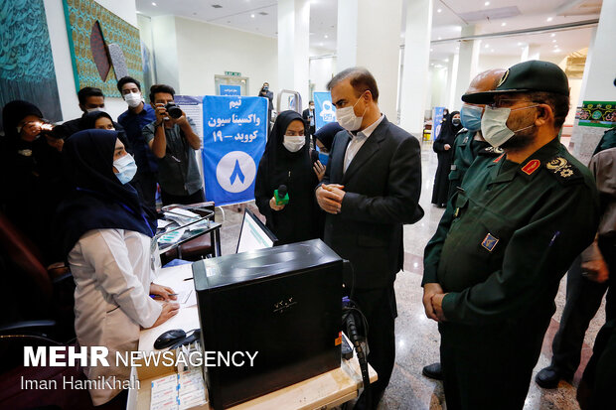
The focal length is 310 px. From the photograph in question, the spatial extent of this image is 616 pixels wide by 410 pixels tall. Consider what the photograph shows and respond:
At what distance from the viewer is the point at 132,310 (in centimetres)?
114

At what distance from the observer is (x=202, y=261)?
2.72 feet

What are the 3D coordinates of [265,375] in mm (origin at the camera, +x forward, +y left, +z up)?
(814, 111, -449)

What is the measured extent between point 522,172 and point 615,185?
2.95 feet

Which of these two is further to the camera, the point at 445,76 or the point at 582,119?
the point at 445,76

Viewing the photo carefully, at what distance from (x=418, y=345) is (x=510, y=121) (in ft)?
5.32

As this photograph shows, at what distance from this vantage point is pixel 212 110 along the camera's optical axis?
11.9 feet

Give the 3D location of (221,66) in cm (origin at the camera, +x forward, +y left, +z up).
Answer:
(1200, 337, 539)

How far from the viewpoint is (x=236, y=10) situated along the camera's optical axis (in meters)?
9.56

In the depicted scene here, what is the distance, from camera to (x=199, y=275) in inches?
29.8

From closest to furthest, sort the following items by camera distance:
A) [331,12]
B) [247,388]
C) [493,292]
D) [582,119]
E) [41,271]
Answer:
[247,388] < [493,292] < [41,271] < [582,119] < [331,12]

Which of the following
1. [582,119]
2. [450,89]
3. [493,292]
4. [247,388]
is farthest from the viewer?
[450,89]

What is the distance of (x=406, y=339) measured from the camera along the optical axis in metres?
2.15

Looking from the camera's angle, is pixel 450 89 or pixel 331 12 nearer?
pixel 331 12

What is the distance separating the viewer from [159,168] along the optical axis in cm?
286

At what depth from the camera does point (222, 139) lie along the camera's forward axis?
3793mm

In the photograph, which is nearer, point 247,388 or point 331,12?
point 247,388

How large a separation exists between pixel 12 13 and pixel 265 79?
12.4 meters

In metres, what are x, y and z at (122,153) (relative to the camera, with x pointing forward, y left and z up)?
(1.43, 0.86, 0.24)

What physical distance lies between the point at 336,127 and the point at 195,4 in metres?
9.22

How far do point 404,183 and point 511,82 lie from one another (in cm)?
51

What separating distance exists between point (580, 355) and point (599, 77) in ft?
13.0

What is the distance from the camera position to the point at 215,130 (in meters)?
3.72
